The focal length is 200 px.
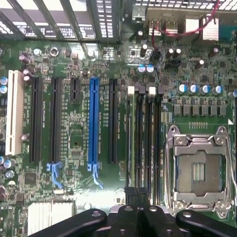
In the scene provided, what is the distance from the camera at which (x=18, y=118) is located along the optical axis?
20.7 cm

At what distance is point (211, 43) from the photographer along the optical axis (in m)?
0.201

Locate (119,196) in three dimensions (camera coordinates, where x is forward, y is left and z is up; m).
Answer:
(0.211, -0.001, -0.085)

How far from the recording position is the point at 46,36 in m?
0.212

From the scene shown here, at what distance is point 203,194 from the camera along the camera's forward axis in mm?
209

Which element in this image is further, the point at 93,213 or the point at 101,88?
the point at 101,88

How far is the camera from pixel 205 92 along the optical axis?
21.2 cm

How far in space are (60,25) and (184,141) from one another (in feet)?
0.572

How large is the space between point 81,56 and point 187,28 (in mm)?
116

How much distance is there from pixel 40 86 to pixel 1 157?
0.275 feet

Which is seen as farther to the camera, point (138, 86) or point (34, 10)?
point (138, 86)

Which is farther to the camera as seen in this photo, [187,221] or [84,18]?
[84,18]

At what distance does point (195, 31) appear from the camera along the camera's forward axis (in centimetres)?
19.2

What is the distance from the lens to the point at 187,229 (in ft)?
0.285

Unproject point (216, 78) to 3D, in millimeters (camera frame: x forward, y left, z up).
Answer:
(220, -113, 47)

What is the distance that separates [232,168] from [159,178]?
0.085 m

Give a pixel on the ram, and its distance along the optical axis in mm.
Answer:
[130,138], 214 mm

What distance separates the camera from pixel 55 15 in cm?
17.3

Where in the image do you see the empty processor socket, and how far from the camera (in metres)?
(197,170), 0.211 metres
